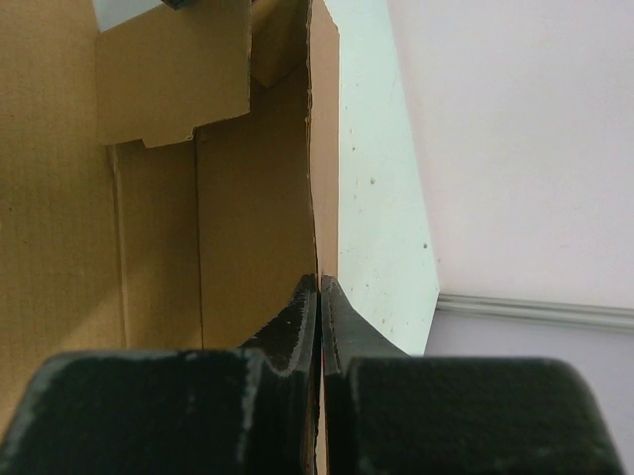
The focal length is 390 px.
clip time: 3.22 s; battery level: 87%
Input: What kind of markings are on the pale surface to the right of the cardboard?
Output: It has a scattering of small dark specks.
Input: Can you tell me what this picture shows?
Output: A black two-fingered gripper is at the edge of an open brown cardboard box, with a pale speckled surface and a plain light-coloured area to the right.
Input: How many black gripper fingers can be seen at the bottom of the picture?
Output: There are two black gripper fingers.
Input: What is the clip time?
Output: The clip time is 3.22 s.
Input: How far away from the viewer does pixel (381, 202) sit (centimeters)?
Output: 48.2 cm.
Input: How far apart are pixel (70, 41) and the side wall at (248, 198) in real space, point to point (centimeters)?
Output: 10.0 cm.
